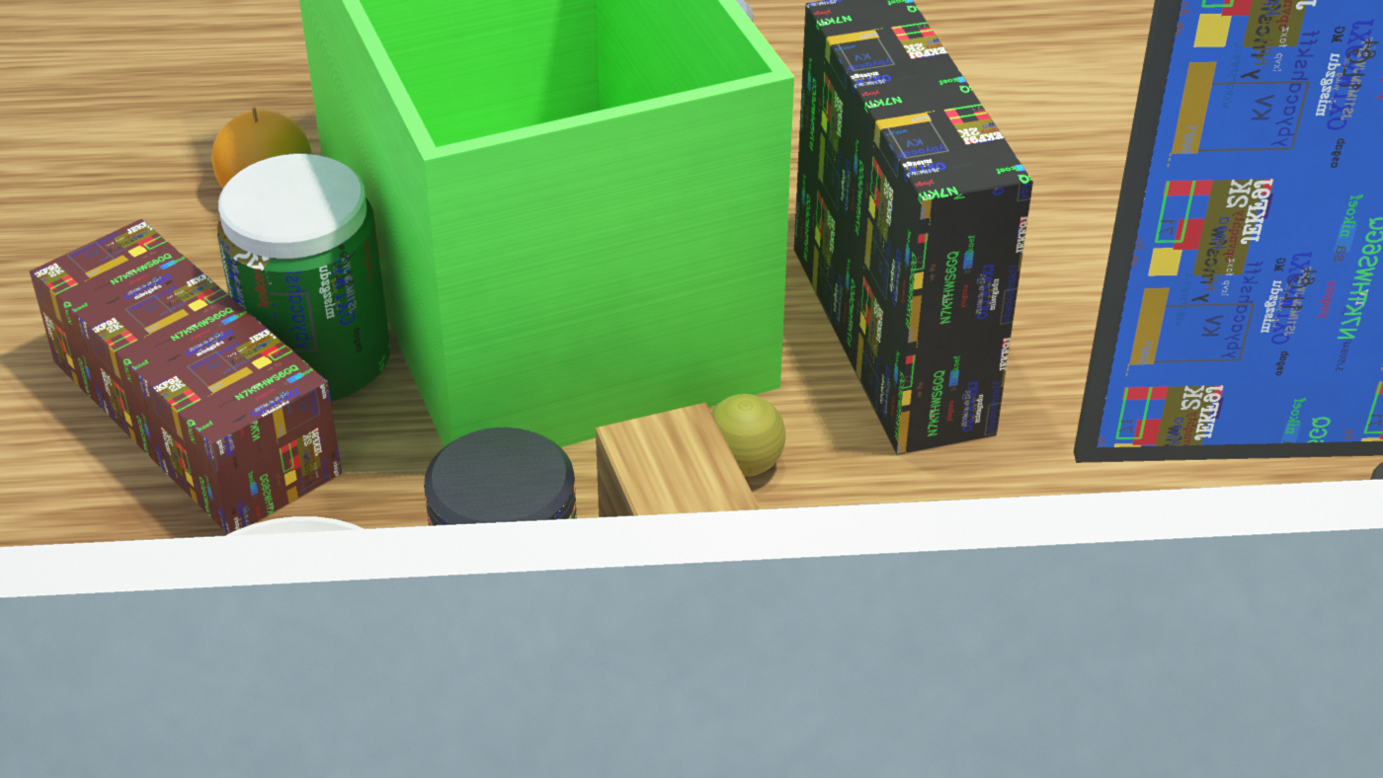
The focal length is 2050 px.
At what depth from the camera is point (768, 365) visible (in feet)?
3.95

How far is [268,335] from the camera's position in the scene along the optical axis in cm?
114.4

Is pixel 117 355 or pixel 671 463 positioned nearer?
pixel 671 463

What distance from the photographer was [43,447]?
3.871ft

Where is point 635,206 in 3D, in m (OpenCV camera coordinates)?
(-0.030, -0.096, 1.087)

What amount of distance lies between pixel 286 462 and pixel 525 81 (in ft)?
1.19

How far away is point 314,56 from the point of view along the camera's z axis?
1274 millimetres

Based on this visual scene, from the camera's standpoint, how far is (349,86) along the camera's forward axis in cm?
117.7

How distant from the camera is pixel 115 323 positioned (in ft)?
3.78

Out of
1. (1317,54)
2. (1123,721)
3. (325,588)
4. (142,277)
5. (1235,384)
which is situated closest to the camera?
(325,588)

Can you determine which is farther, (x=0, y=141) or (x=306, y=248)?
(x=0, y=141)

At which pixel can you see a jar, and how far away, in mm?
(308, 264), 1135 mm

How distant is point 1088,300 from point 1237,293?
12.53 inches

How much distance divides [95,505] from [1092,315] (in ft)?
1.98

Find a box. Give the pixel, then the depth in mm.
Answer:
(908, 220), 1081 mm

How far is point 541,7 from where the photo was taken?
1.34 metres

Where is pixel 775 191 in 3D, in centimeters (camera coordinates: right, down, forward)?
(4.6, -10.8, 111.7)

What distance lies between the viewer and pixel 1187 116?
89.2 centimetres

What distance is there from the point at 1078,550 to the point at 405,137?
0.54 metres
